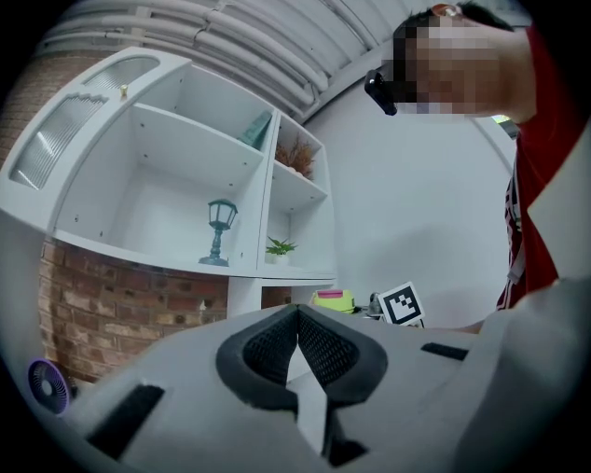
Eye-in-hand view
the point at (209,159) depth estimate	34.9 centimeters
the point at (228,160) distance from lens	36.6 centimeters
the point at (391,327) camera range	6.4 centimeters
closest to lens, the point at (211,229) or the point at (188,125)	the point at (188,125)
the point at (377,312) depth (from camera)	20.7 centimeters
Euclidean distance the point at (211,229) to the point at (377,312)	52.6 centimeters
